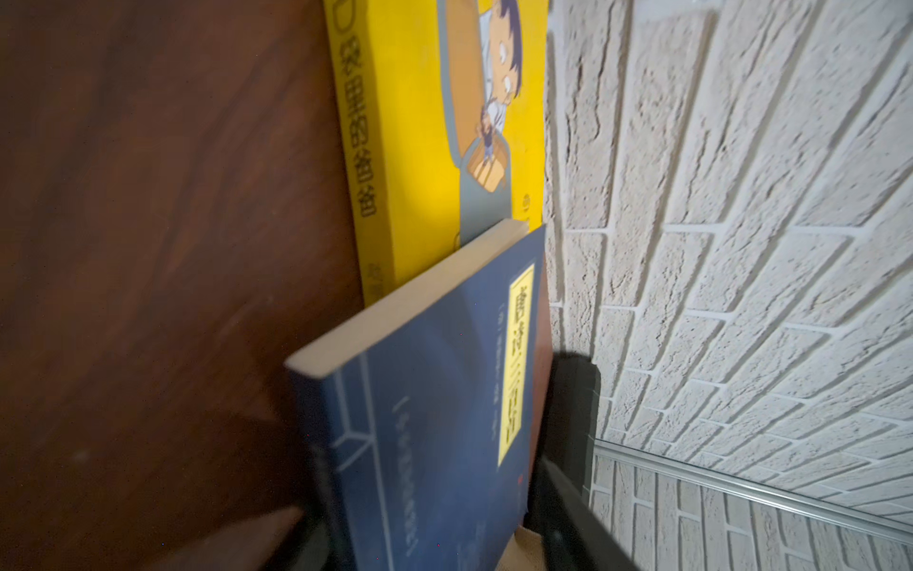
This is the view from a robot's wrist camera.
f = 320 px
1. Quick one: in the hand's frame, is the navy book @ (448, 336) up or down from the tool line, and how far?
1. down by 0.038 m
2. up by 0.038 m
2
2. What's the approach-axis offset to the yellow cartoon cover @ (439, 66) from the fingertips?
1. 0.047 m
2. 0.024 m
1
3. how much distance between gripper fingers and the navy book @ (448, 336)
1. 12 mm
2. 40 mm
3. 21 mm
2
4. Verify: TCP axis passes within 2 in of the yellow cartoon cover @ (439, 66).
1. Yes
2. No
2
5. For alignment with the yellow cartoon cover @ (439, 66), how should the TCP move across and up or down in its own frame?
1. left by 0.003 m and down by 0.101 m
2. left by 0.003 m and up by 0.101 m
2
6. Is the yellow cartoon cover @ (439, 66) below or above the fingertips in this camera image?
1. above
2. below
1
